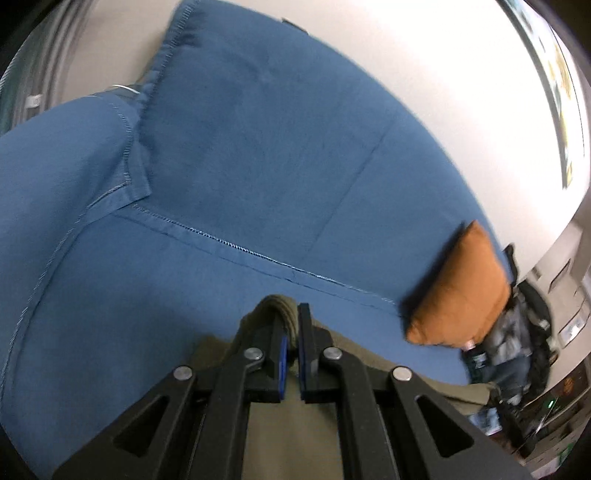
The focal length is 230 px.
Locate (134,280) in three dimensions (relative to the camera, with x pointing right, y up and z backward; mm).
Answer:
(-230, -44, -271)

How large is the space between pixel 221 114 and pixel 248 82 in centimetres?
7.1

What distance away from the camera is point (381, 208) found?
0.472 meters

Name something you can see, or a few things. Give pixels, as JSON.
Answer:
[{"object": "olive sweater", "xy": [292, 436]}]

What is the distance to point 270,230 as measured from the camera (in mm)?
455

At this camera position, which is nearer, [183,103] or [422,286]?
[183,103]

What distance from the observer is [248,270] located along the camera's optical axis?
1.355 ft

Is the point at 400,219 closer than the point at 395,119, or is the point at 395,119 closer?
the point at 395,119

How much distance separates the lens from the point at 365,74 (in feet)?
0.975

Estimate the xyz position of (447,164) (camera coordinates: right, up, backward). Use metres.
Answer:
(0.380, 0.207, -0.427)

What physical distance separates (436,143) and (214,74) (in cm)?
47.4

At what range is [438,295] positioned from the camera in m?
0.558

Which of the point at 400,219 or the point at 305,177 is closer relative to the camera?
the point at 305,177

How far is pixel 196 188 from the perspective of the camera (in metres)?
0.378

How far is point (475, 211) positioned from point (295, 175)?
1.934 feet

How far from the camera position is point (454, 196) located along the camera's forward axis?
0.485 metres

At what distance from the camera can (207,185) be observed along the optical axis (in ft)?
1.246

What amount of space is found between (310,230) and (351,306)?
0.213m
